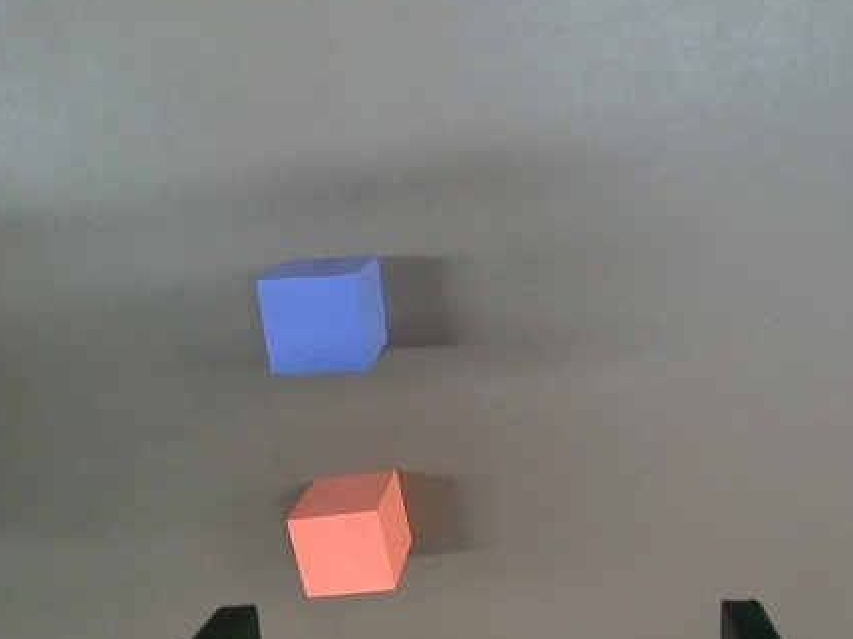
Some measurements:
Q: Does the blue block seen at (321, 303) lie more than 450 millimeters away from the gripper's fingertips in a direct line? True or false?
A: False
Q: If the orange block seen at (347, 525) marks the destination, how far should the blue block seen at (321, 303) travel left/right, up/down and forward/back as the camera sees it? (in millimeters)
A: 3 millimeters right; 145 millimeters down; 49 millimeters forward
